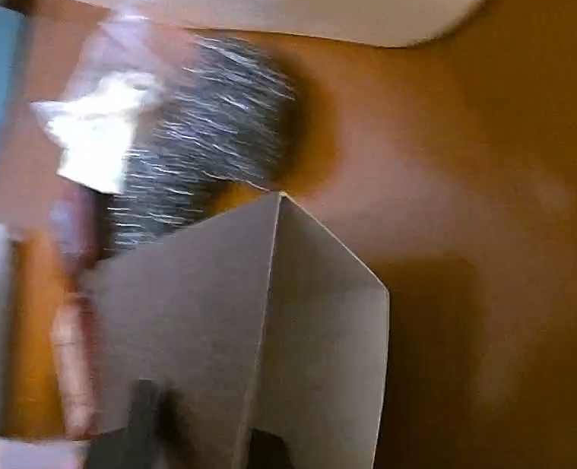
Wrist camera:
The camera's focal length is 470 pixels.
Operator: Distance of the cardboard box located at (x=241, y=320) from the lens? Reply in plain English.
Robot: 0.100 m from the camera.
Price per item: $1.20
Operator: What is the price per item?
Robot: The price per item is $1.20.
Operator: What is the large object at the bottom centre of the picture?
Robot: An open cardboard box
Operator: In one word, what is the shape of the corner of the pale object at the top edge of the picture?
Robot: Rounded
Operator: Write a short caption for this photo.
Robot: Clutter on a brown tabletop
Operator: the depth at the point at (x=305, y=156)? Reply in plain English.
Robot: 0.165 m from the camera.
